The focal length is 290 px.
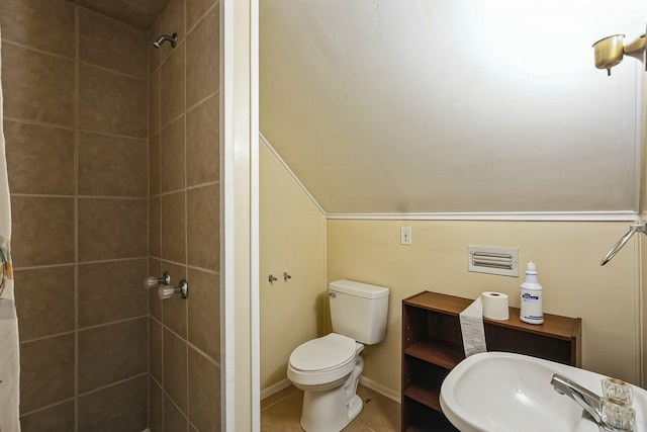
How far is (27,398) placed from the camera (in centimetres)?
115

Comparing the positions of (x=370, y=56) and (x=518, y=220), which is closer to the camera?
(x=370, y=56)

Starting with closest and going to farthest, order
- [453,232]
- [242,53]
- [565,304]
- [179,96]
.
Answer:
[242,53] < [179,96] < [565,304] < [453,232]

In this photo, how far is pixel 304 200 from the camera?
2.22 metres

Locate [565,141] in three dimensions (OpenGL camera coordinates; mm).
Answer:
(936, 289, -1140)

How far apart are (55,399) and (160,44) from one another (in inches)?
59.0

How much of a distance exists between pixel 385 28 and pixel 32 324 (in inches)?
70.2

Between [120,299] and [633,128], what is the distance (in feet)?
7.06

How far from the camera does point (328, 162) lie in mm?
1848

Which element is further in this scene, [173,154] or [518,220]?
[518,220]

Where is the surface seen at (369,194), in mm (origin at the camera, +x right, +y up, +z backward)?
(298, 137, -1907)

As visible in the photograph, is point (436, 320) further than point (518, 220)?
Yes

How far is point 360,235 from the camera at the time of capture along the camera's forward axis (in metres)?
2.12

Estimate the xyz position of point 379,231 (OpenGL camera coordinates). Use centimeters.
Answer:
(38, -10, -201)

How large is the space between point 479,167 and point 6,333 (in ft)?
5.30

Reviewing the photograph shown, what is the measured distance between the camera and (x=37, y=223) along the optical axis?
117 centimetres

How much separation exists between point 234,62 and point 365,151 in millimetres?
928

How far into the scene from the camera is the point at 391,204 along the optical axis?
188 cm

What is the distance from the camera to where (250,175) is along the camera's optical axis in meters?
0.87

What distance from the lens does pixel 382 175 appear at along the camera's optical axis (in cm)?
172

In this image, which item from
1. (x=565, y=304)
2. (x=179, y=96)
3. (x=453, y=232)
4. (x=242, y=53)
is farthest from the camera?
(x=453, y=232)

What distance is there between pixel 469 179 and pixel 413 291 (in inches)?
30.2

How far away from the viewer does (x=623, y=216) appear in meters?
1.20
